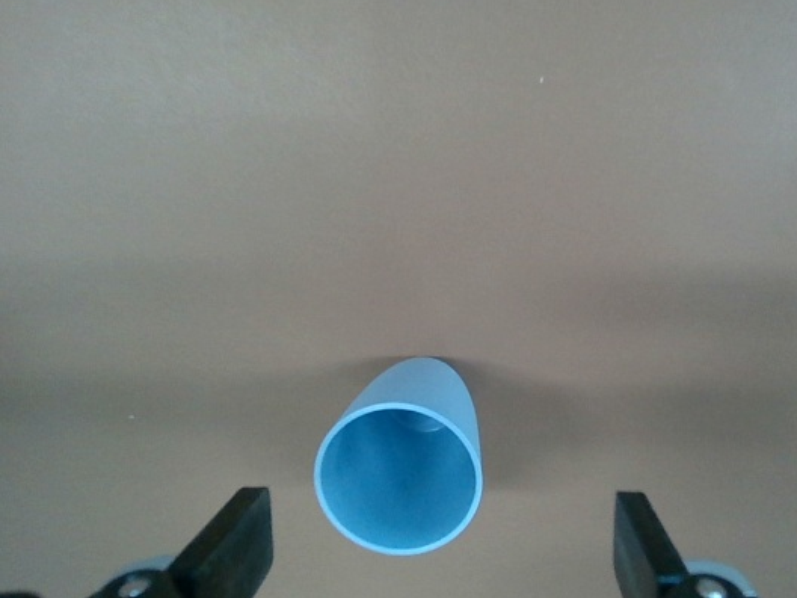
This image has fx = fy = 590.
Projected onto the approach axis, the distance from the fingertips to the sky-blue cup comes to 0.17 m.
To bring the tool in line with the sky-blue cup, nudge it left.
